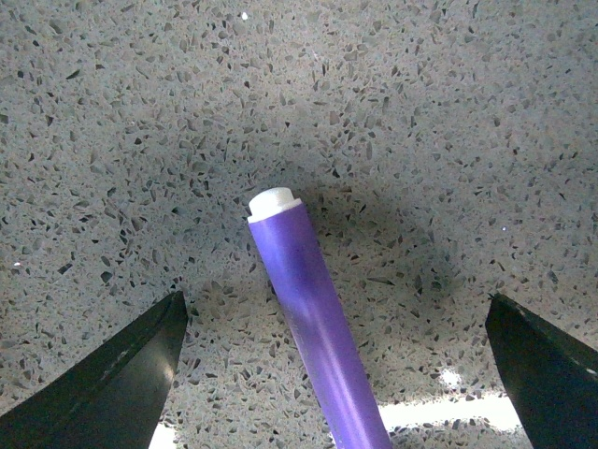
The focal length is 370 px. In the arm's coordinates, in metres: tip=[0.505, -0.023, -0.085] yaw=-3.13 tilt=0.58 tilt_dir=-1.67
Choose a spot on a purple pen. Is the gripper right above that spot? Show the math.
Purple pen: pixel (281, 228)
Going straight down, the gripper lands at: (331, 308)
Gap right in the image ~ -0.014 m
Gap up in the image ~ 0.020 m
Image right, in the arm's axes = (cos(yaw), sin(yaw)) = (cos(-3.13), sin(-3.13)) = (-1.000, -0.012)
Image up, in the arm's axes = (-sin(yaw), cos(yaw)) = (0.012, -1.000)
Move = gap right * image right + gap up * image up = -0.014 * (-1.000, -0.012) + 0.020 * (0.012, -1.000) = (0.014, -0.020) m
Target = tip + move = (0.505, -0.023) + (0.014, -0.020) = (0.519, -0.043) m
Distance to move = sqrt(0.014**2 + (-0.020)**2) = 0.024 m
Lined up (within 0.02 m)? 0.024 >= 0.02, so no
